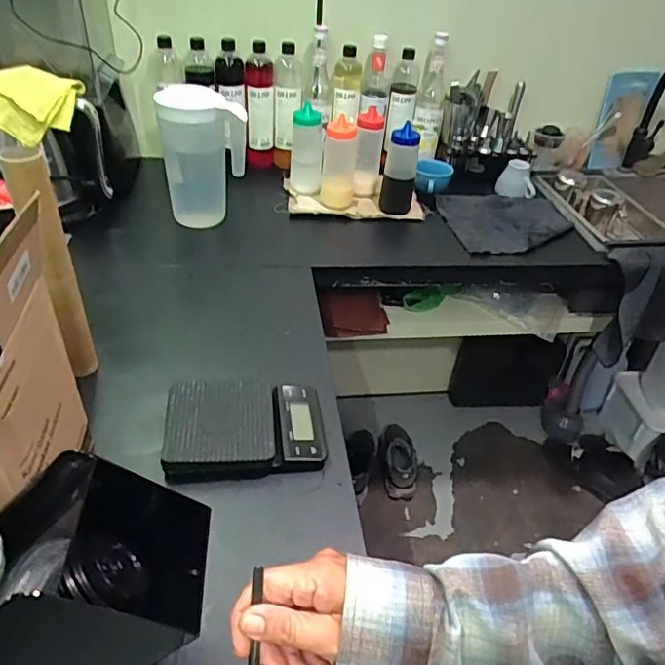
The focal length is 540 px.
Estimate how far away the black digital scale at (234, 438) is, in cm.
68.2
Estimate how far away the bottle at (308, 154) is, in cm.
118.9
